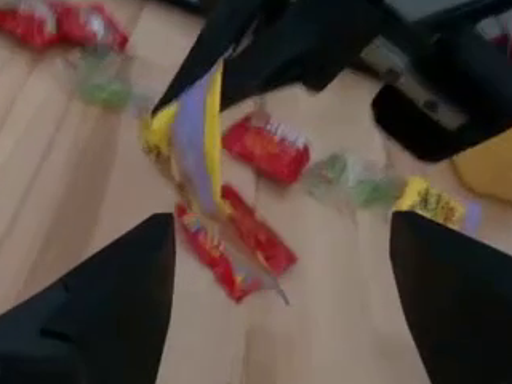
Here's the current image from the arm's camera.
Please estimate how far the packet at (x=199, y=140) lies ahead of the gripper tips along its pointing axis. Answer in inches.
Roughly 1.8in.

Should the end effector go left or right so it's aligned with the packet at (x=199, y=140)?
Left.

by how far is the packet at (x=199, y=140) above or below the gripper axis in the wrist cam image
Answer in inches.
Up: 0.2in.

